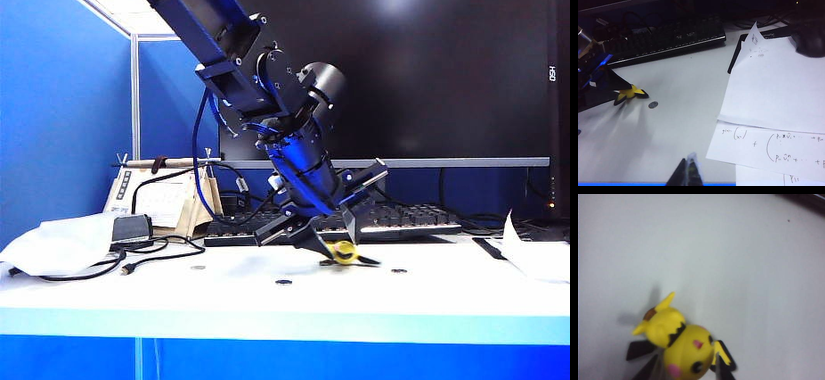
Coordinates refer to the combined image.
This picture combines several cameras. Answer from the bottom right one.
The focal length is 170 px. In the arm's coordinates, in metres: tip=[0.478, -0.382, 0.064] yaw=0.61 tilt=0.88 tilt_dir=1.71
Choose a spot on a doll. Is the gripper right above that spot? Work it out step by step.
Doll: at (679, 343)
Spot straight below the gripper: (687, 357)
Error right in the image ≈ -0.007 m
Error up in the image ≈ 0.007 m
Image right, in the arm's axes = (cos(yaw), sin(yaw)) = (cos(0.61), sin(0.61)) = (0.820, 0.573)
Image up, in the arm's axes = (-sin(yaw), cos(yaw)) = (-0.573, 0.820)
Move = error right · image right + error up · image up = -0.007 · (0.820, 0.573) + 0.007 · (-0.573, 0.820) = (-0.010, 0.002) m
Target = tip + move = (0.478, -0.382) + (-0.010, 0.002) = (0.468, -0.380) m
Distance to move = √((-0.010)² + 0.002²) = 0.010 m
Lined up (within 0.02 m)? 0.010 < 0.02, so yes
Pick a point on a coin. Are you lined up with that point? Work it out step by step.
Coin: at (649, 314)
Spot straight below the gripper: (687, 357)
Error right in the image ≈ -0.019 m
Error up in the image ≈ 0.023 m
Image right, in the arm's axes = (cos(yaw), sin(yaw)) = (cos(0.61), sin(0.61)) = (0.820, 0.573)
Image up, in the arm's axes = (-sin(yaw), cos(yaw)) = (-0.573, 0.820)
Move = error right · image right + error up · image up = -0.019 · (0.820, 0.573) + 0.023 · (-0.573, 0.820) = (-0.029, 0.008) m
Target = tip + move = (0.478, -0.382) + (-0.029, 0.008) = (0.449, -0.374) m
Distance to move = √((-0.029)² + 0.008²) = 0.030 m
Lined up (within 0.02 m)? 0.030 ≥ 0.02, so no
